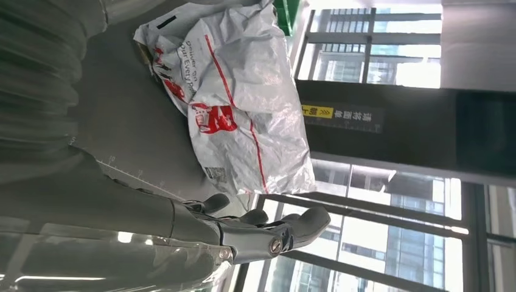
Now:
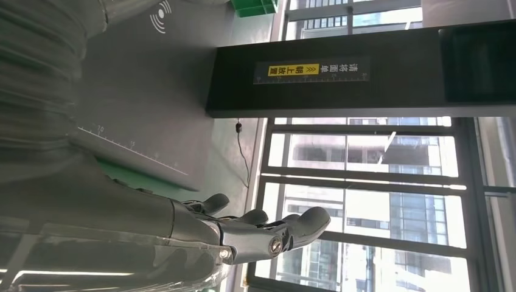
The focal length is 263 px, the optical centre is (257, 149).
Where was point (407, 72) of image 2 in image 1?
[420, 130]
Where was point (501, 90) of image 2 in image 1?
[512, 163]
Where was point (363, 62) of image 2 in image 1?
[377, 114]
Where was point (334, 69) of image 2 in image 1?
[348, 115]
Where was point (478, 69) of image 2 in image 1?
[491, 138]
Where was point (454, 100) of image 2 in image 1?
[465, 165]
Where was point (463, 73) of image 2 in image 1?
[476, 140]
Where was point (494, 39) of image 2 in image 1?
[510, 110]
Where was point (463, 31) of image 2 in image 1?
[480, 97]
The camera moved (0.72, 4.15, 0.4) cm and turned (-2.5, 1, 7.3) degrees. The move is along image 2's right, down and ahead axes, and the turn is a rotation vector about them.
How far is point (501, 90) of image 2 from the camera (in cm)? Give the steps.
Same point in image 1: (512, 163)
Lens distortion: small
Corrected for the turn = (512, 163) rotated by (2.5, -1, -7.3) degrees = (503, 120)
Shift in y = 120 - 90 = 30 px
Pixels from centre = 120 - 149 = -29 px
Depth = (focal length * move down - pixels from centre * move ahead) / shift = (263 * 4.15 - (-29) * 0.4) / 30 = (1091.45 - (-11.6)) / 30 = 1103.05 / 30 = 36.8 cm
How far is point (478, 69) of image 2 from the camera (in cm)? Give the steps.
Same point in image 1: (491, 138)
Lens distortion: small
Corrected for the turn = (491, 138) rotated by (2.5, -1, -7.3) degrees = (480, 98)
Shift in y = 98 - 69 = 29 px
Pixels from centre = 98 - 149 = -51 px
Depth = (focal length * move down - pixels from centre * move ahead) / shift = (263 * 4.15 - (-51) * 0.4) / 29 = (1091.45 - (-20.4)) / 29 = 1111.85 / 29 = 38.3 cm
